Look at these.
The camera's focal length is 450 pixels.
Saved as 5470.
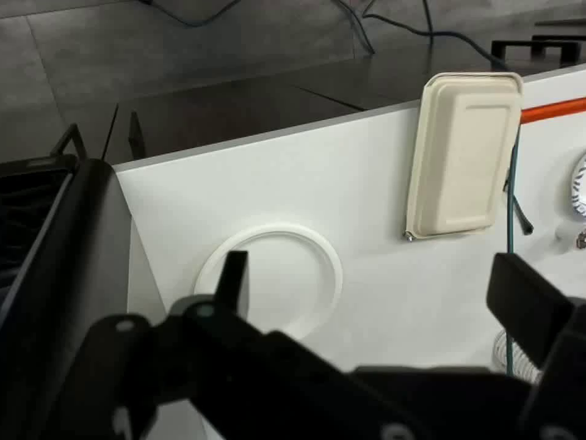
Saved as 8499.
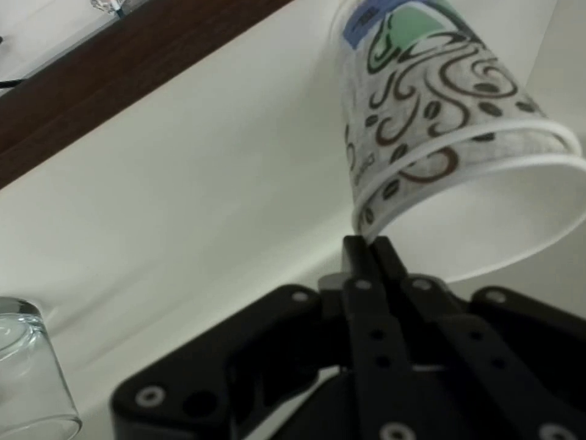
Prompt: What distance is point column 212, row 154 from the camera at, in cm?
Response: 26.9 cm.

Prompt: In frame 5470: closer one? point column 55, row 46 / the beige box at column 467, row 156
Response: The beige box at column 467, row 156.

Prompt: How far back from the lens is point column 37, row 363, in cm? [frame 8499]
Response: 26.1 cm.

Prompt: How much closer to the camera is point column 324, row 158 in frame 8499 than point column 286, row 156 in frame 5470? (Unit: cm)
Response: 21.3 cm.

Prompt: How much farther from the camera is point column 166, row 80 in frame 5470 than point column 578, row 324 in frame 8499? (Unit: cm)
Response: 110.2 cm.

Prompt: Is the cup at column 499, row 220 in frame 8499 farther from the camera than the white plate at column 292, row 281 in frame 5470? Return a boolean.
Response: False

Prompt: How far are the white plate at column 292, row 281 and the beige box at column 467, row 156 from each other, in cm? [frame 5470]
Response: 27.4 cm.

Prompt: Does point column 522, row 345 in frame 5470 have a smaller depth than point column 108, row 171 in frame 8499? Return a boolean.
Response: True

